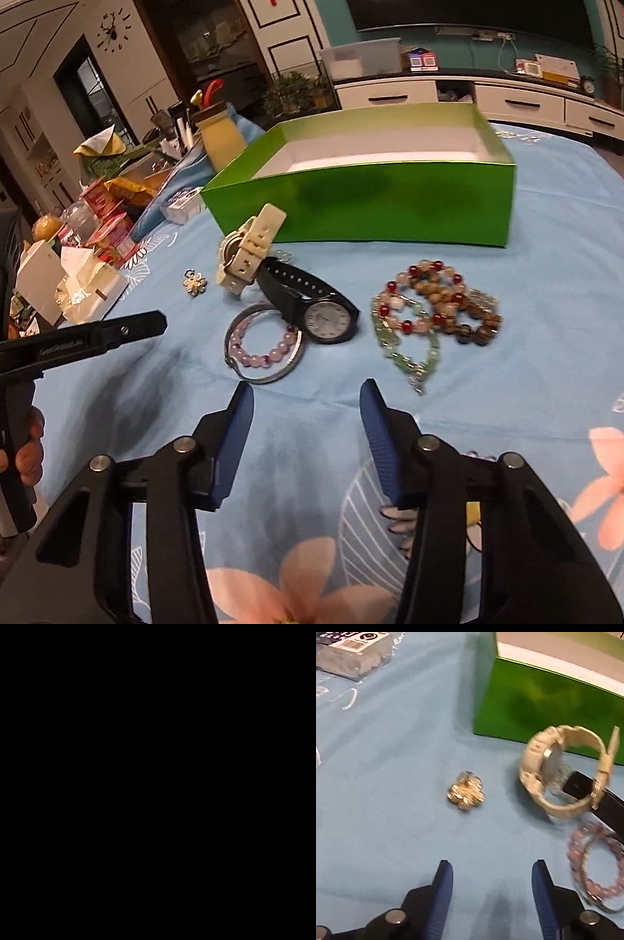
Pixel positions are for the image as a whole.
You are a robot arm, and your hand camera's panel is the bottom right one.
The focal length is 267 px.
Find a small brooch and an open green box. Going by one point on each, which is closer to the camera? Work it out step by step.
Small brooch: at (466, 790), depth: about 16.7 cm
Open green box: at (578, 715), depth: about 19.5 cm
Depths: 16.7 < 19.5
Answer: small brooch
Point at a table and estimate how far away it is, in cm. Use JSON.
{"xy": [353, 828], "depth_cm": 14.4}
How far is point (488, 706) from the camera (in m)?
0.189
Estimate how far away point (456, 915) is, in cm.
13.4
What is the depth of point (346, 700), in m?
0.196
